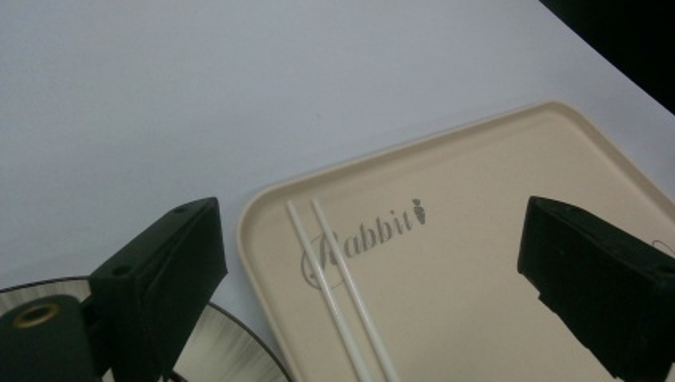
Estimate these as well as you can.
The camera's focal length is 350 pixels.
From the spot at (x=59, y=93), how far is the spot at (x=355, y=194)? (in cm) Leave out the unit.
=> 20.0
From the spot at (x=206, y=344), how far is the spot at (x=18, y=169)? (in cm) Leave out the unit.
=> 14.4
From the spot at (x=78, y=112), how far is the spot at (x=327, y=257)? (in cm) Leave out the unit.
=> 17.8
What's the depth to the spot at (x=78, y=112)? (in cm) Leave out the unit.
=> 21.3
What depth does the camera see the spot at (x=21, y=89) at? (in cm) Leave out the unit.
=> 21.0
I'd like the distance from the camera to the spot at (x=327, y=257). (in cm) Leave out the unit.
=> 20.6
